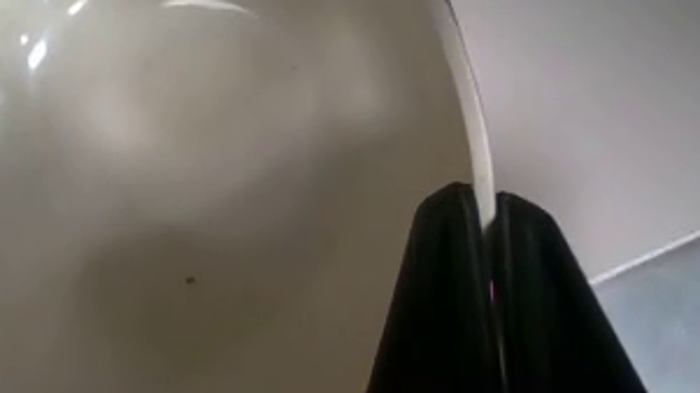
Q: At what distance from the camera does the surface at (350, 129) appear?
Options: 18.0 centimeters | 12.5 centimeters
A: 18.0 centimeters
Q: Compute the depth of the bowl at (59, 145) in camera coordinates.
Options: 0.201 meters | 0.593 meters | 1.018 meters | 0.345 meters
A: 0.201 meters
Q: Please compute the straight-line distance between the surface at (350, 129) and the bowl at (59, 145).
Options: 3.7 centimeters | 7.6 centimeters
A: 7.6 centimeters
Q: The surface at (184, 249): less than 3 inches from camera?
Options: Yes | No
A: No
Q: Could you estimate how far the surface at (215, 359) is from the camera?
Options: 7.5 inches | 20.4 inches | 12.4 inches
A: 7.5 inches
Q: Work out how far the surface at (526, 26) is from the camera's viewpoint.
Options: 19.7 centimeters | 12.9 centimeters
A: 19.7 centimeters
